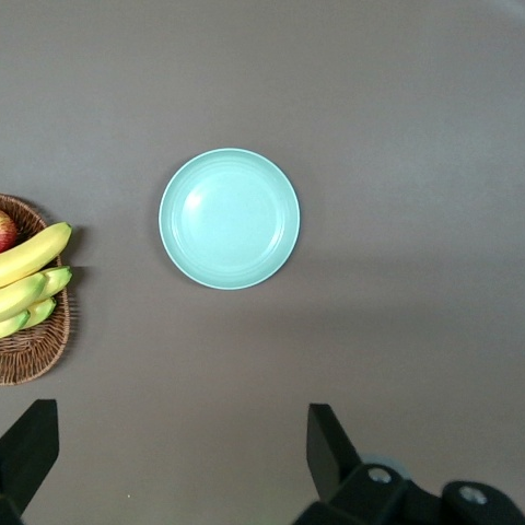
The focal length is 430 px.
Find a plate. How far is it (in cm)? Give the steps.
Position in the image: (229, 219)
Edge pixels: (159, 219), (300, 219)
Apparent span = 300 - 159 = 141 px
Physical span ≈ 20.0 cm
Distance = focal length · physical span / apparent span = 430 · 20.0 / 141 = 61.0 cm
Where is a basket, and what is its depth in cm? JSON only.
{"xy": [4, 356], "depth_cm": 63.7}
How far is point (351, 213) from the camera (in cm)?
62.5
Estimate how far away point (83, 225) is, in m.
0.622
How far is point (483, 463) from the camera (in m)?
0.679
